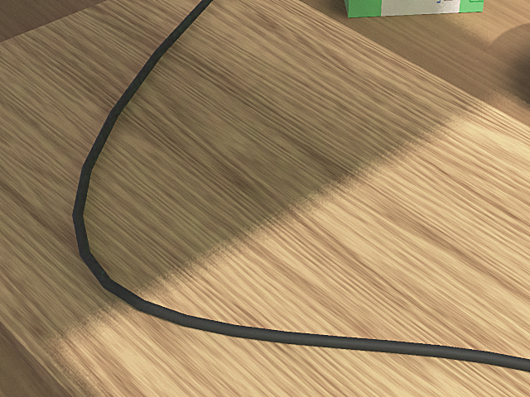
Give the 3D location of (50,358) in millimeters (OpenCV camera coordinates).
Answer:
(-76, 57, 414)

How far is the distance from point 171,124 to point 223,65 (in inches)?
2.11

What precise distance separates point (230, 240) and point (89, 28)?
7.21 inches

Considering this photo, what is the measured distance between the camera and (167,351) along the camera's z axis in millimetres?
416

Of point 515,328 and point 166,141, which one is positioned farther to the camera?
point 166,141

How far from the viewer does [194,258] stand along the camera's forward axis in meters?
0.455

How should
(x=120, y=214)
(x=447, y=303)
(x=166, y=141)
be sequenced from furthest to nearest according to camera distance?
(x=166, y=141) > (x=120, y=214) > (x=447, y=303)

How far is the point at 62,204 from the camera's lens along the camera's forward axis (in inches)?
19.00

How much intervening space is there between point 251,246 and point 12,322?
0.315 feet

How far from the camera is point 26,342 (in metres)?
0.421

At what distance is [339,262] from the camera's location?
17.79 inches

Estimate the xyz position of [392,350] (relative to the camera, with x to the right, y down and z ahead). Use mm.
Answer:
(45, 53, 411)

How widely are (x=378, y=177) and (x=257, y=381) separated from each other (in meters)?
0.126

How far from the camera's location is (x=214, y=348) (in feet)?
1.368

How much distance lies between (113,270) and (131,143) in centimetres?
8.4

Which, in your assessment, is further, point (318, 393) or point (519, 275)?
point (519, 275)

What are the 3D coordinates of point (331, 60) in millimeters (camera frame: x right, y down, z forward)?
(32, -67, 567)

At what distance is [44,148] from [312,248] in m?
0.134

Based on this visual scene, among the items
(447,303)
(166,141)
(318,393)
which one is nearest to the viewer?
(318,393)

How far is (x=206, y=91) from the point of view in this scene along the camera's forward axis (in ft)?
1.795

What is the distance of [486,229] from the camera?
0.466 meters

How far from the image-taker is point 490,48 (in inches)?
23.24

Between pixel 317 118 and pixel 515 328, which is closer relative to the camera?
pixel 515 328
